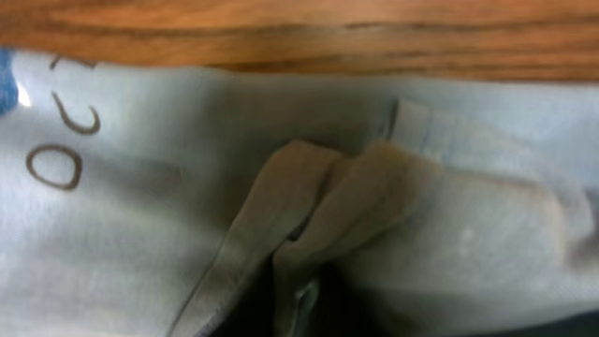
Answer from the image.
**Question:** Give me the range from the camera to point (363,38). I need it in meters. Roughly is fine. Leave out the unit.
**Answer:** 0.08

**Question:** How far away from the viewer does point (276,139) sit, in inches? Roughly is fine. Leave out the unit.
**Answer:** 3

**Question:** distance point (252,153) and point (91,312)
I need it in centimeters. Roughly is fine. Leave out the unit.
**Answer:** 7

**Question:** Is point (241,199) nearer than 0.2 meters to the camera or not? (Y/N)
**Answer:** Y

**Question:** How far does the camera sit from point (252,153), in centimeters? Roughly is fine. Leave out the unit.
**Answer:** 9

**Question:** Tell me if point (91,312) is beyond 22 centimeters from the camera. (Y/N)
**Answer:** N

